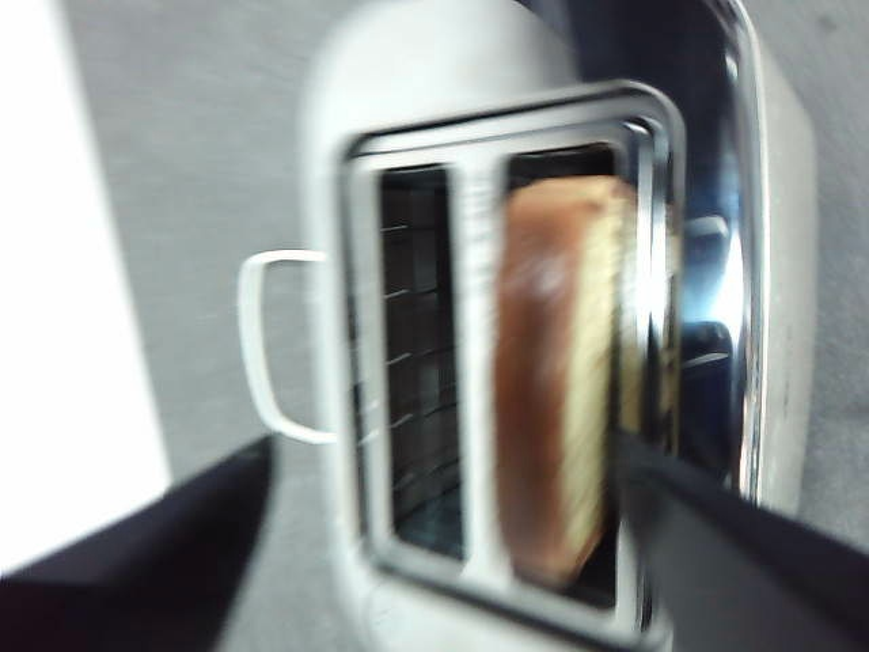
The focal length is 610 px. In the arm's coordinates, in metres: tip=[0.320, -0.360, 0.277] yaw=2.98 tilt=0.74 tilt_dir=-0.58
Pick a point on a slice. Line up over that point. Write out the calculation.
Slice: pixel (557, 382)
Spot straight below the gripper: (530, 443)
Error right in the picture ≈ 0.007 m
Error up in the picture ≈ 0.015 m
Picture right, in the arm's axes = (cos(yaw), sin(yaw)) = (cos(2.98), sin(2.98)) = (-0.987, 0.161)
Picture up, in the arm's axes = (-sin(yaw), cos(yaw)) = (-0.161, -0.987)
Move = error right × picture right + error up × picture up = 0.007 × (-0.987, 0.161) + 0.015 × (-0.161, -0.987) = (-0.009, -0.014) m
Goal = tip + move = (0.320, -0.360) + (-0.009, -0.014) = (0.311, -0.374) m
Distance to move = √((-0.009)² + (-0.014)²) = 0.017 m
Lined up before the move (within 0.02 m)? 0.017 < 0.02, so yes
